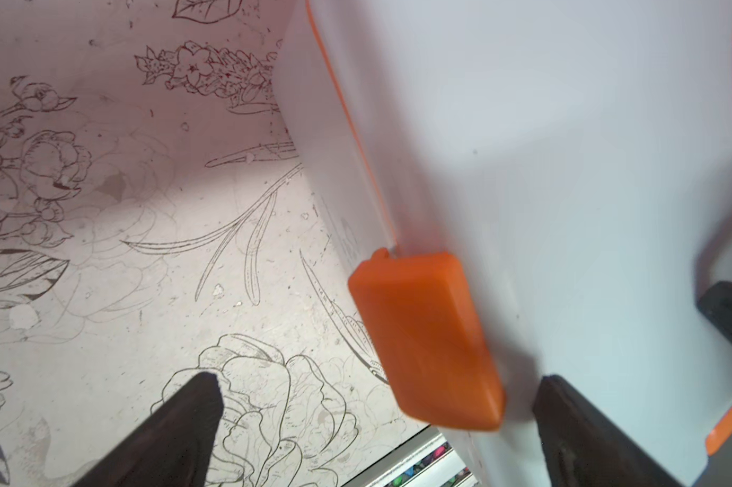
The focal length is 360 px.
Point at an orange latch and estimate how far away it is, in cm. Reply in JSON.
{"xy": [424, 337], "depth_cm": 9.0}
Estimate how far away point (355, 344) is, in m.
0.240
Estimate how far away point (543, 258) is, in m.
0.093
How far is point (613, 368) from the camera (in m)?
0.107
